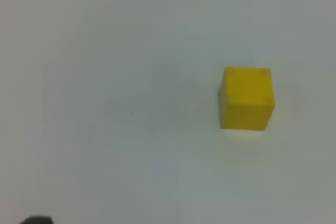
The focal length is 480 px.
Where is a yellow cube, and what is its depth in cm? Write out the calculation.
Position in the image: (247, 98)
Edges: (247, 66), (247, 129)
Apparent size = 129 − 66 = 63 px
Actual size ≈ 5.4 cm
Depth = focal length × actual size ÷ apparent size = 480 × 5.4 ÷ 63 = 41.1 cm
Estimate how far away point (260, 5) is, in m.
0.528
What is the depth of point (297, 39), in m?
0.500
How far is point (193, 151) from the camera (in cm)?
40.4
